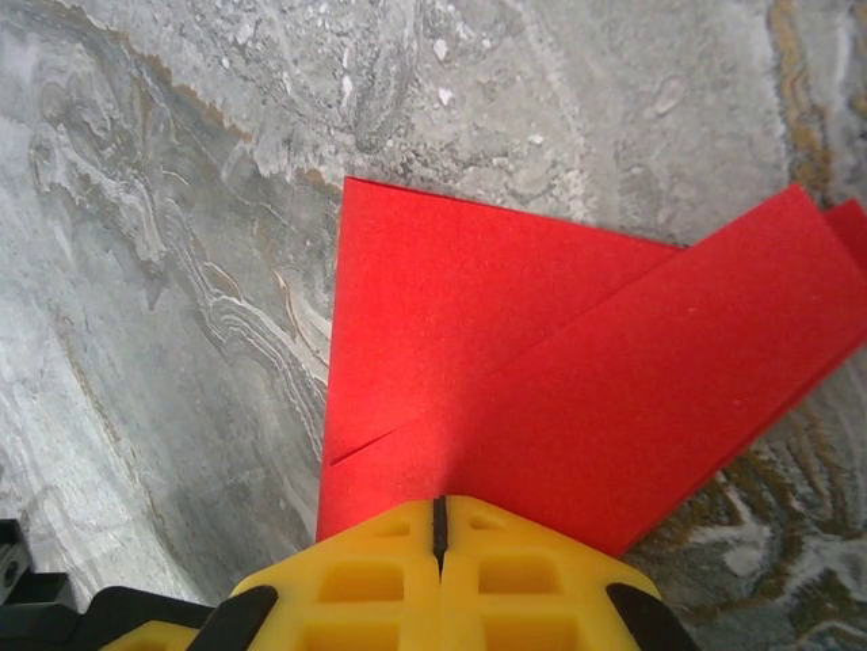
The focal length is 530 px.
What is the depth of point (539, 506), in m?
0.08
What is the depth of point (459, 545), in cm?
7.3
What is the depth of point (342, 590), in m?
0.07
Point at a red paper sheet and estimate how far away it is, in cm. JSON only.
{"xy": [585, 430], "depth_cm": 7.4}
